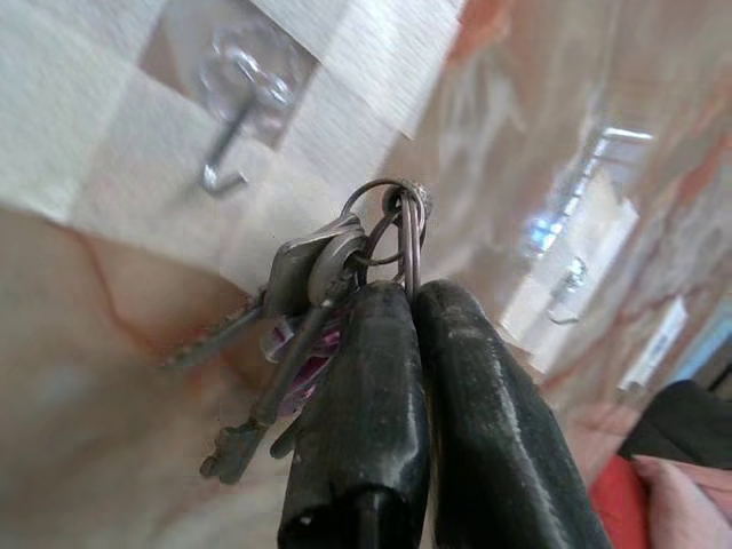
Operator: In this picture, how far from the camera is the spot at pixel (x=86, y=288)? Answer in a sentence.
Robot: Along the camera's viewing axis, the spot at pixel (x=86, y=288) is 9.6 cm out.
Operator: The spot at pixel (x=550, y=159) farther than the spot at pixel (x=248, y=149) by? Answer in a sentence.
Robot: The additional distance from the camera to the spot at pixel (x=550, y=159), beyond the spot at pixel (x=248, y=149), is 7.6 cm.
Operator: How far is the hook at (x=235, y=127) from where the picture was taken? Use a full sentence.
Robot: The distance from the camera to the hook at (x=235, y=127) comes out to 10.0 cm.
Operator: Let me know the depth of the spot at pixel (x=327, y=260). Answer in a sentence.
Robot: Looking through the camera, the spot at pixel (x=327, y=260) is about 11.0 cm away.
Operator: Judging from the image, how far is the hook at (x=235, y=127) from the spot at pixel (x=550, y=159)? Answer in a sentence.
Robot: In the real scene, the hook at (x=235, y=127) and the spot at pixel (x=550, y=159) are separated by 12.9 cm, point to point.
